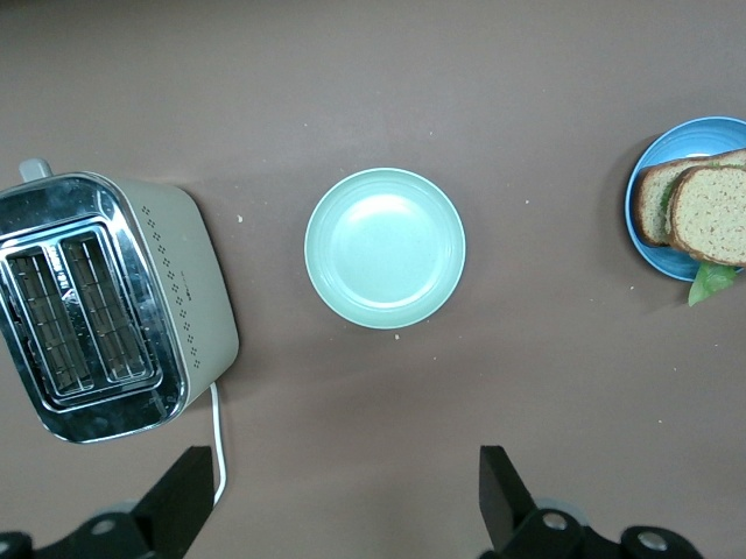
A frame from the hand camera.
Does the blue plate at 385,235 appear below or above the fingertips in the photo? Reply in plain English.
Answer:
In the photo, the blue plate at 385,235 is above the fingertips.
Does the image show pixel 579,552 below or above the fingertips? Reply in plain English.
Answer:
In the image, pixel 579,552 is below the fingertips.
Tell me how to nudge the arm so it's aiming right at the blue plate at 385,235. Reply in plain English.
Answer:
Correction is 2.0 centimeters right and 8.8 centimeters up.
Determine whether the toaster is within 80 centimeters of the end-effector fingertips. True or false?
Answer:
True
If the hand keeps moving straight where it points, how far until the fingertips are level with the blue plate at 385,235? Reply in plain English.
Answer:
Estimated 41.8 centimeters.
